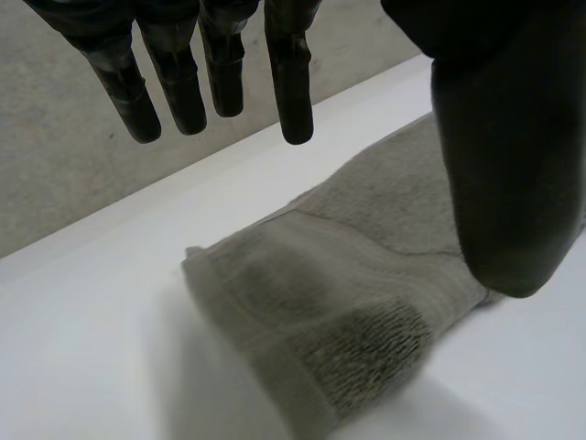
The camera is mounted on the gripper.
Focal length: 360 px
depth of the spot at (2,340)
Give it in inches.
11.8 in
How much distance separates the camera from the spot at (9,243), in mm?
562 mm
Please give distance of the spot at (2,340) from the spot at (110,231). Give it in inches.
7.4 in
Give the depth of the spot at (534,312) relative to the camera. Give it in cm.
15.4 cm
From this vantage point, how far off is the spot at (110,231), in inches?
18.4 in
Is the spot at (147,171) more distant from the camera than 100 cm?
no
